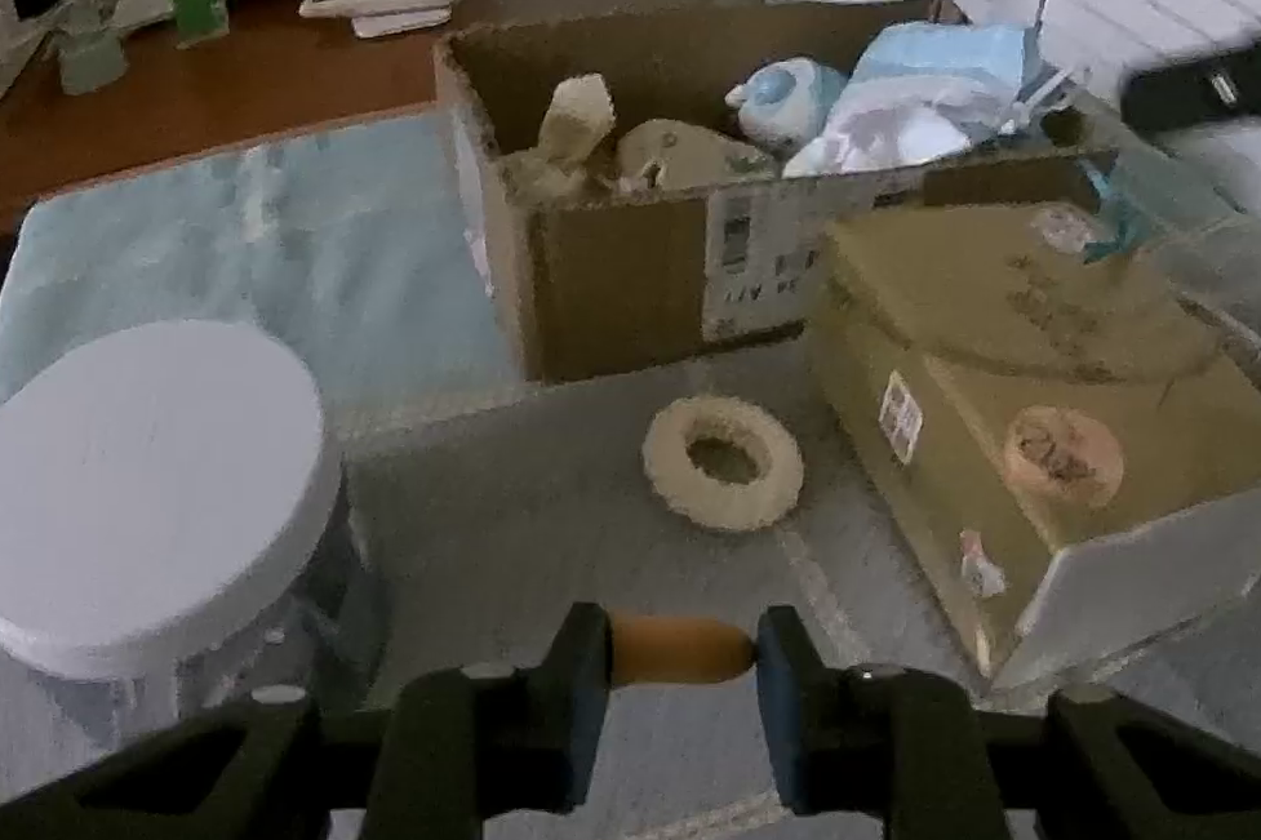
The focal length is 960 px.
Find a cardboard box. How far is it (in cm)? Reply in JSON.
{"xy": [1087, 479], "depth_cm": 20.0}
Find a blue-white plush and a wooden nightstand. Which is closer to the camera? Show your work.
Blue-white plush: pixel (786, 101), depth ~ 36.4 cm
Wooden nightstand: pixel (278, 78), depth ~ 60.6 cm
Depths: 36.4 < 60.6
Closer: blue-white plush
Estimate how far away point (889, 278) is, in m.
0.253
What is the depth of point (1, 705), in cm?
20.5
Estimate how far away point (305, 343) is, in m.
0.315
